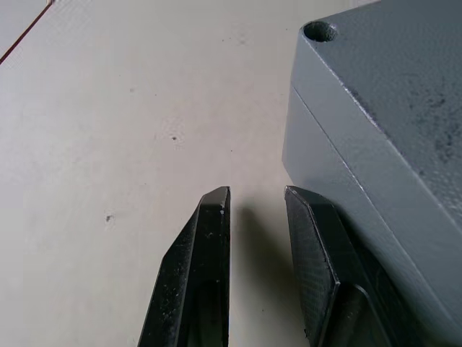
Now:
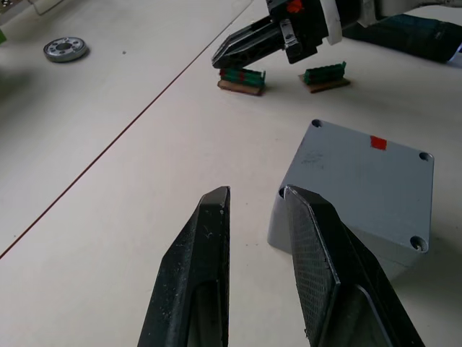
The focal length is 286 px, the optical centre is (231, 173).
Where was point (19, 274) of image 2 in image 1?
out of view
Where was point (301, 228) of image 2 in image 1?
on the gripper
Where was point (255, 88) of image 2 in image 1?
out of view
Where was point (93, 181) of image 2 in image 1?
out of view
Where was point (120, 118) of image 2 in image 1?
out of view
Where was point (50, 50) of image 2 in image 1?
out of view
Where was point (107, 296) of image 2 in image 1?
out of view
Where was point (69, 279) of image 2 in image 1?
out of view
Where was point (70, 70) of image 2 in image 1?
out of view
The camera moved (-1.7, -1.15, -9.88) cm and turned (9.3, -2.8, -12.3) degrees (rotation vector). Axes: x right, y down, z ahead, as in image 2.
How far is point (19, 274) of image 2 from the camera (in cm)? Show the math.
Match in image 1: out of view, so can't triangulate
Depth ≈ 18.5 cm
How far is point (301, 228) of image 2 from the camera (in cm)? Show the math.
Match in image 1: it moves with the camera, so can't triangulate
Depth ≈ 8.3 cm
